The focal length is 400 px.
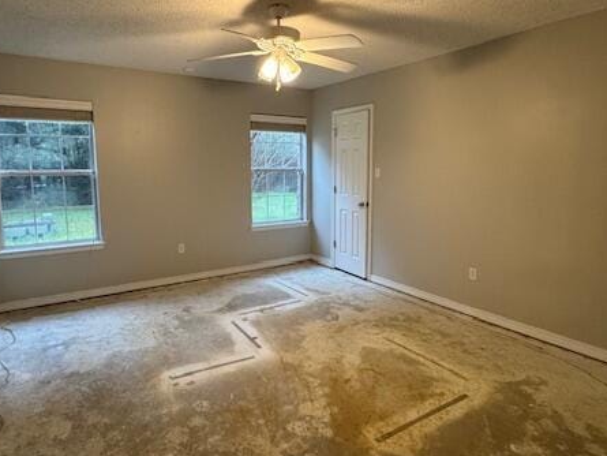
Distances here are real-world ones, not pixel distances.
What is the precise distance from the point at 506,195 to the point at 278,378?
2.41 m

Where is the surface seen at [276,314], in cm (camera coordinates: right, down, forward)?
(-27, 81, 380)

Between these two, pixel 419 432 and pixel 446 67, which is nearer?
pixel 419 432

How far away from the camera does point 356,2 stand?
99.5 inches

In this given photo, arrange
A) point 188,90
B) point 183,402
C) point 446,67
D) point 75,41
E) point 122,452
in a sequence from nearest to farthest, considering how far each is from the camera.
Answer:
1. point 122,452
2. point 183,402
3. point 75,41
4. point 446,67
5. point 188,90

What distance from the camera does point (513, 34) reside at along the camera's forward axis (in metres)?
3.23

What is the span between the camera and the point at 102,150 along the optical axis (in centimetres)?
404

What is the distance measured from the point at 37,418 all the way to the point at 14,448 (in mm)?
246

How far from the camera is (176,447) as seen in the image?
80.7 inches

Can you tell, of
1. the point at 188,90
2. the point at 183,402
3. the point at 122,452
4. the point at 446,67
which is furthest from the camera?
the point at 188,90

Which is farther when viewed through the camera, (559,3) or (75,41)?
(75,41)

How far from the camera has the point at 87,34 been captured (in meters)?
3.04

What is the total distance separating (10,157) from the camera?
3654mm

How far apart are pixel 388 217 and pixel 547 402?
2421mm

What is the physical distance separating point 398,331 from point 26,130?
3967 mm

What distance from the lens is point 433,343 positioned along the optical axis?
10.7 feet

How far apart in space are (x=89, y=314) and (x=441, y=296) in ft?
11.3

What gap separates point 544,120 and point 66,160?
4.40m

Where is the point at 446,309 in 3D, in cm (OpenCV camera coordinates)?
(139, 78, 398)

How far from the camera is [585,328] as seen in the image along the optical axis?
3074mm

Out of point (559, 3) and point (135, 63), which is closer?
point (559, 3)

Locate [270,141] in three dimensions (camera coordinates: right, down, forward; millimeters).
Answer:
(-455, -1186, 5315)

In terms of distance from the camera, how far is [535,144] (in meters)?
3.21
